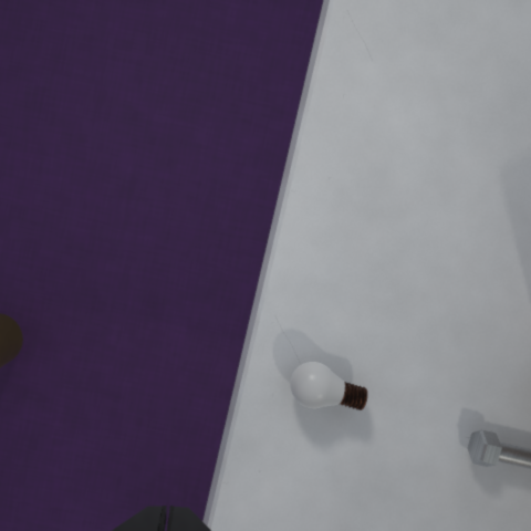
Side offset from my fingertips to the bolt? Use cm. Number only. Count right as positive.
Answer: 16.3
find the forward offset of the bolt from the fingertips along the tool axis
Use cm. Number only.
Answer: 10.6
Do I correct left or right to get aligned with the bulb?
Answer: right
What's the sideways correction so the jaws line up with the spot at pixel (279, 256)? Use cm. Number only. Positive means right.
Answer: 4.8
left/right + up/down from the gripper axis to the spot at pixel (335, 56)
Use cm. Number only. Count right and up as positive.
Answer: (7.4, 16.5)
